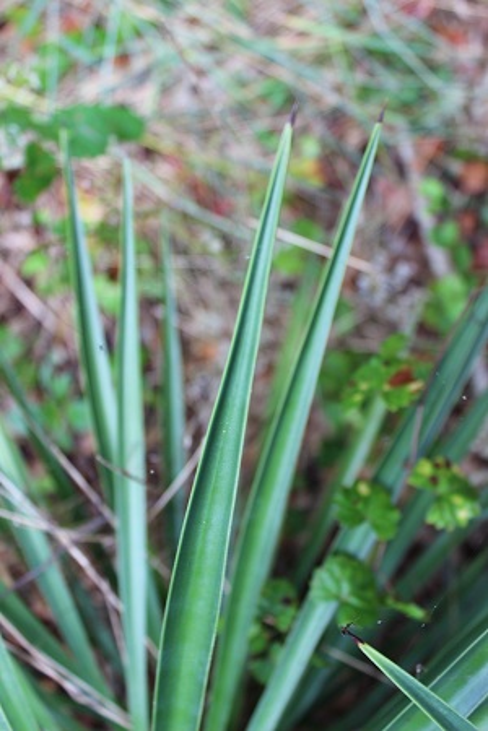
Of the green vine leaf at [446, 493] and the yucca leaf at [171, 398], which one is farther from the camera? yucca leaf
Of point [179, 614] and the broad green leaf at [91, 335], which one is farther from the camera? broad green leaf at [91, 335]
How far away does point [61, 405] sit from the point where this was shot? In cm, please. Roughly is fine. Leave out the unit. 135
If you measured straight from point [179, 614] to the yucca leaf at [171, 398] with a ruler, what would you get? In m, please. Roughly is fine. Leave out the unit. 0.34
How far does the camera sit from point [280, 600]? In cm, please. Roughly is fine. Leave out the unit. 99
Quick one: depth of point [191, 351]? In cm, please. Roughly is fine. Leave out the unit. 139
